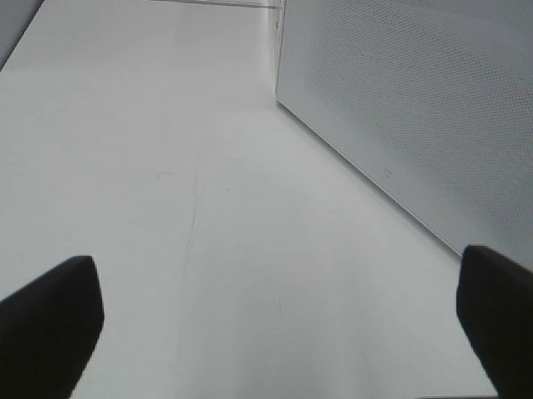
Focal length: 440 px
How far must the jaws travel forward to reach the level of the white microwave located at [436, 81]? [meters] 0.258
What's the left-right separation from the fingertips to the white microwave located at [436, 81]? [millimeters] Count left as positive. -126
